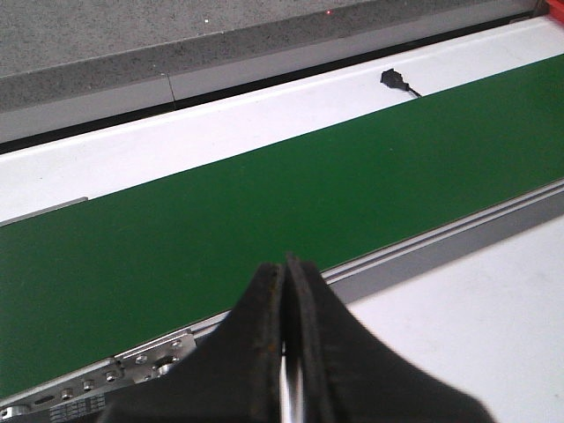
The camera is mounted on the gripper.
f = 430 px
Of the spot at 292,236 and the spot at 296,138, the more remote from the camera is the spot at 296,138.
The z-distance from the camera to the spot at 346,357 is 7.3 cm.
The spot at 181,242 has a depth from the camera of 35.0 cm.
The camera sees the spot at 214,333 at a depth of 8.2 cm.
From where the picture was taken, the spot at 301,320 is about 9.1 cm away.
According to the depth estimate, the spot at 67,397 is 28.6 cm from the camera.
